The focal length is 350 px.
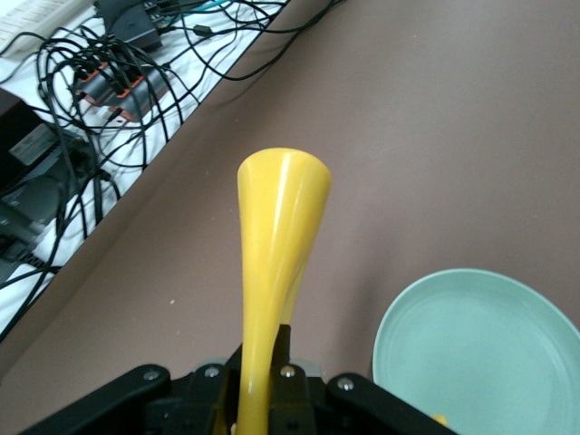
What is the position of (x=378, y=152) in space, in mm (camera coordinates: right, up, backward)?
(115, 89, -470)

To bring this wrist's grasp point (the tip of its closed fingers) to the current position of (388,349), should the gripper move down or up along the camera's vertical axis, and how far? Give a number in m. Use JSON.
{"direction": "down", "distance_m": 0.067}

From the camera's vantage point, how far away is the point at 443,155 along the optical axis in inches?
18.02

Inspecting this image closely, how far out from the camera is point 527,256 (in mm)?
386

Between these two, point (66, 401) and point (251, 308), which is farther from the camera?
point (66, 401)

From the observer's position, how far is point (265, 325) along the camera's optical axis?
0.117 m

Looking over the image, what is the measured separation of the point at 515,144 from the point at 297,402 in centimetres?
48.5

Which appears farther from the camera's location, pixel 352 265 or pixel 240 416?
pixel 352 265

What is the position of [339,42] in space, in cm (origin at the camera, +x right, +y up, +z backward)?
(7.9, 29.6, -58.4)

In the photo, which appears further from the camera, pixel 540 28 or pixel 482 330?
pixel 540 28

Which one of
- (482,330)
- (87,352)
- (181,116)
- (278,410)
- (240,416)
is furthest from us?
(181,116)

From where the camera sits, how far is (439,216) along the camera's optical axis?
0.418 meters

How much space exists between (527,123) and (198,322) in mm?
494

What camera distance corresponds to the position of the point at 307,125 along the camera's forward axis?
1.650 feet

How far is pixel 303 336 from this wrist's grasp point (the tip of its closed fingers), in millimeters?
215

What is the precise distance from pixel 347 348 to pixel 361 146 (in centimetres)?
26.3

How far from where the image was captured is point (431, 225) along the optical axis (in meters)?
0.414

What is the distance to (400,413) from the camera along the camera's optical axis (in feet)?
0.313

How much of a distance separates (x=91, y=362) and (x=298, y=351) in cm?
22.3

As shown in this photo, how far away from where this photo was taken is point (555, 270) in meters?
0.375

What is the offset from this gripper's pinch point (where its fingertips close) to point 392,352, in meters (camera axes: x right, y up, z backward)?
(0.109, -0.071, -0.178)

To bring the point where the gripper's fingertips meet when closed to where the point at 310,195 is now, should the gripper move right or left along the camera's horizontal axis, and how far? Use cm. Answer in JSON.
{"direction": "right", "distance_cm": 1.8}

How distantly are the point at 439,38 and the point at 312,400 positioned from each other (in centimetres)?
62.1

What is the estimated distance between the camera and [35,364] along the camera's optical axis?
14.90 inches

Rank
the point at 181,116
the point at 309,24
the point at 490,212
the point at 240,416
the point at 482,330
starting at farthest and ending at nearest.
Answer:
the point at 309,24 → the point at 181,116 → the point at 490,212 → the point at 482,330 → the point at 240,416

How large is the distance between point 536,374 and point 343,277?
7.90 inches

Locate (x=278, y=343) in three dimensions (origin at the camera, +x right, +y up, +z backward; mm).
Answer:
(-5, -50, -139)
